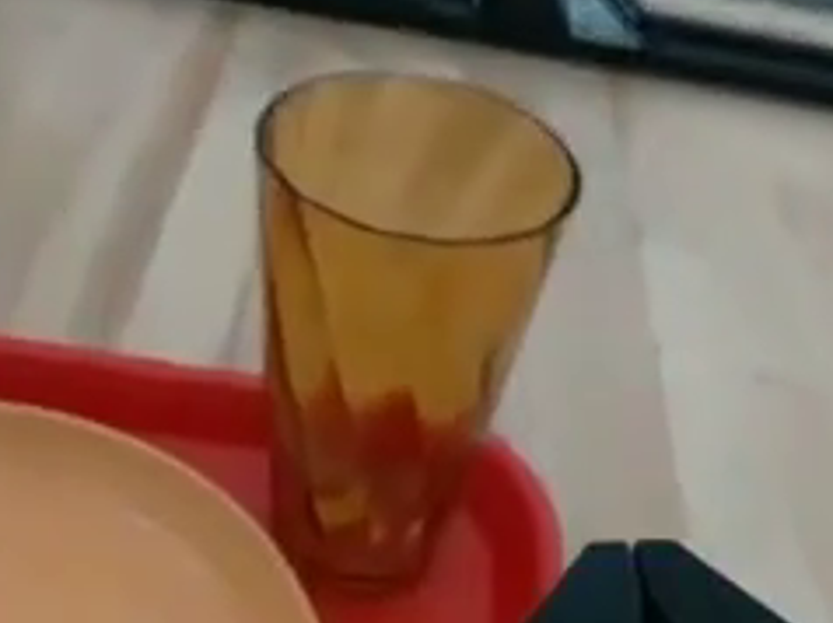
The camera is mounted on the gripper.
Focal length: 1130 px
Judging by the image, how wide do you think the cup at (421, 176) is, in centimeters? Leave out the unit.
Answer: 7.2
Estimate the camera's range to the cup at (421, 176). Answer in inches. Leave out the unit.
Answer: 13.2
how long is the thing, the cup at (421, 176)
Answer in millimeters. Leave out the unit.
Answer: 145
